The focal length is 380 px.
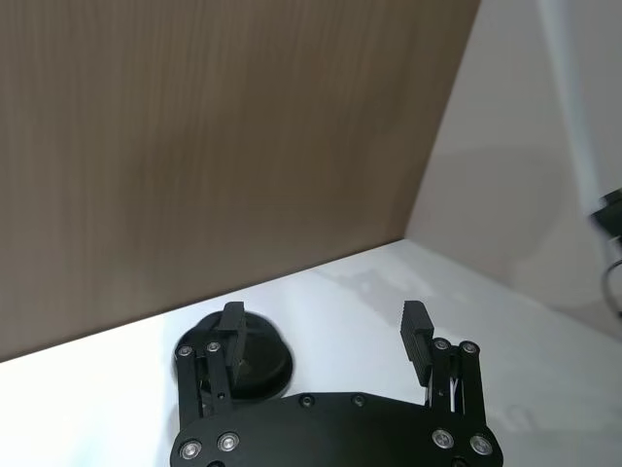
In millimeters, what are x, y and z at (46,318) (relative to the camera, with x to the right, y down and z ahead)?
(-252, 79, 362)

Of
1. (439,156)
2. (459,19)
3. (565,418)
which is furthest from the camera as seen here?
(439,156)

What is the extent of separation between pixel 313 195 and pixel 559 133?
1.454 ft

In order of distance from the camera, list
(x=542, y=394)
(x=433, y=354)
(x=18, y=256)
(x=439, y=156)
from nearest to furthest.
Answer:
(x=433, y=354), (x=18, y=256), (x=542, y=394), (x=439, y=156)

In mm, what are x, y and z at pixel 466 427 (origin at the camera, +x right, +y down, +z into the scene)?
(46, 57, 112)

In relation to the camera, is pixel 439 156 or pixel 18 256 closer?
pixel 18 256

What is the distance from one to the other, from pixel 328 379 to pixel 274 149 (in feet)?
0.919

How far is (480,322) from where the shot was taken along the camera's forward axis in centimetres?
62.0

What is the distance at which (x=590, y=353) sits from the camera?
59.2cm

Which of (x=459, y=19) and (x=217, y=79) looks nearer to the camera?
(x=217, y=79)

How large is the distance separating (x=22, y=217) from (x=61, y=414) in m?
0.167

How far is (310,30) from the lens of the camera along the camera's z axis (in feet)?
1.450

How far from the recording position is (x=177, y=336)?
1.417 ft

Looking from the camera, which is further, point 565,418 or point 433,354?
point 565,418

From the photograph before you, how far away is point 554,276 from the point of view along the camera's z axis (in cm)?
70.1

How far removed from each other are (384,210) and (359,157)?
178 millimetres

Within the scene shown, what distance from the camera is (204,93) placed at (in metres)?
0.380

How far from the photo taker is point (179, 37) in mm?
339

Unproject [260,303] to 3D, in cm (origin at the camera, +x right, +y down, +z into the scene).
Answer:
(-6.7, 9.2, 52.2)

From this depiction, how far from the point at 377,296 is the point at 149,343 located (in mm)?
352

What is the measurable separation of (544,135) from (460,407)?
0.684 m

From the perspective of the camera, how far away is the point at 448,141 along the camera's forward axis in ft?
2.573

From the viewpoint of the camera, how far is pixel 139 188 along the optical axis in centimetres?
37.4
